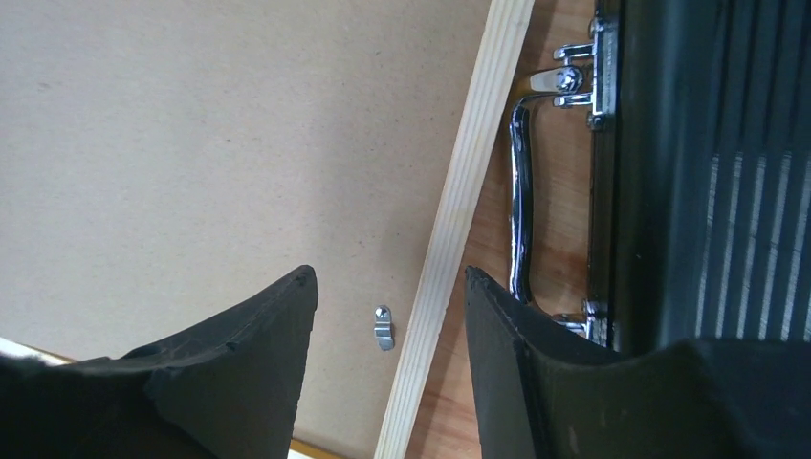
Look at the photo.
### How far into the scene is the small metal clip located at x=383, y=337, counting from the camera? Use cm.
19.5 cm

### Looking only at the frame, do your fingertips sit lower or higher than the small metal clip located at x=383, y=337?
higher

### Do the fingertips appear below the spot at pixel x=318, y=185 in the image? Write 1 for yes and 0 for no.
1

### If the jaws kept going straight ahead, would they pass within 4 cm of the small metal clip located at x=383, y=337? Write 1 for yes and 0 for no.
0

